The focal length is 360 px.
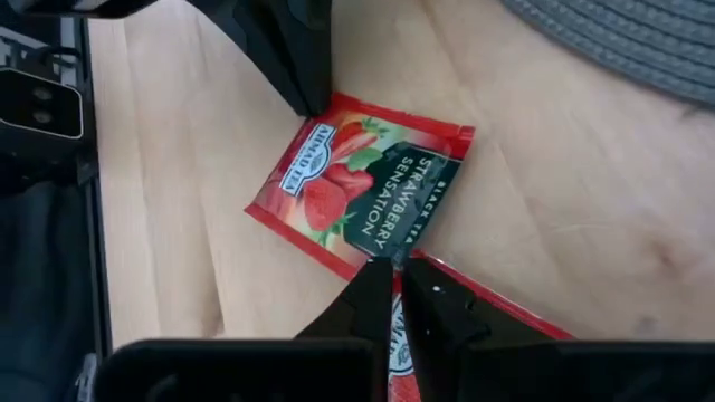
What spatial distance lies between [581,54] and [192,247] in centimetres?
19.1

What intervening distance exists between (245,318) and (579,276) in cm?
13.7

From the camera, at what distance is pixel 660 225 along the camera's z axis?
101 millimetres

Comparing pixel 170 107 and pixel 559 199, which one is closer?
pixel 559 199

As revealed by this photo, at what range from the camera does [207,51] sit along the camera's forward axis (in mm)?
209

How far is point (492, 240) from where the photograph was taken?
122 mm

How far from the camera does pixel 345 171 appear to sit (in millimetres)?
145

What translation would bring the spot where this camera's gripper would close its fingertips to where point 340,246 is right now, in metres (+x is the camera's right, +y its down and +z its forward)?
(-0.017, -0.002, 0.030)

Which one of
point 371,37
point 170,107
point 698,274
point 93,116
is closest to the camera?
point 698,274

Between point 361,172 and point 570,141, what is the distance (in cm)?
7.2

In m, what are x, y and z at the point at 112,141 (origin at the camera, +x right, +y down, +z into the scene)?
(-0.168, -0.043, 0.245)

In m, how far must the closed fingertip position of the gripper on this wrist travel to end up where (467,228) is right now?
0.034

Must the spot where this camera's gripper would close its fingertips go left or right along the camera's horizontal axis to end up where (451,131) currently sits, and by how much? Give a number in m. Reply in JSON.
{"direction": "right", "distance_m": 0.023}

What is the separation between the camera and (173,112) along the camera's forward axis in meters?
0.217

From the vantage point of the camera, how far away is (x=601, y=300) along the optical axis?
105mm

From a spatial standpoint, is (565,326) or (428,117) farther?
(428,117)

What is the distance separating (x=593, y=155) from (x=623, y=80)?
0.024 metres

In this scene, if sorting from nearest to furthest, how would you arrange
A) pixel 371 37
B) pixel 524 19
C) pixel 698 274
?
1. pixel 698 274
2. pixel 524 19
3. pixel 371 37

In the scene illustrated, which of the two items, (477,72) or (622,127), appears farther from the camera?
(477,72)

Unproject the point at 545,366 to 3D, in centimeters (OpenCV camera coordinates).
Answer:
(2.0, 1.7, 3.8)

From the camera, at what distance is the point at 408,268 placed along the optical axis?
0.094 meters

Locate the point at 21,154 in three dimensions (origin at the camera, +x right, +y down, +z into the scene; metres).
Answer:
(-0.219, -0.032, 0.234)

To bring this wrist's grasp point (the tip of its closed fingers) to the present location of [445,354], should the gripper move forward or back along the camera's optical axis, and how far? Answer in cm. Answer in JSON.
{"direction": "back", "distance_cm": 4.2}

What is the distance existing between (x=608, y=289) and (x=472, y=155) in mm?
58

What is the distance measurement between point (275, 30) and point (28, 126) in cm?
18.9

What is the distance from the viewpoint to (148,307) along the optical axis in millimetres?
203

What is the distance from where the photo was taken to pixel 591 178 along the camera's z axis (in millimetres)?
110
